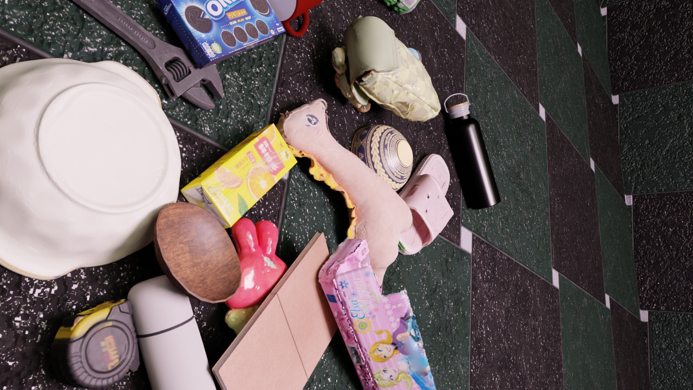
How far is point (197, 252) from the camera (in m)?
0.450
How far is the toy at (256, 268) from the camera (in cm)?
54.3
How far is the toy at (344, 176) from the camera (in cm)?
67.2
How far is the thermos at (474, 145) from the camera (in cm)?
99.3
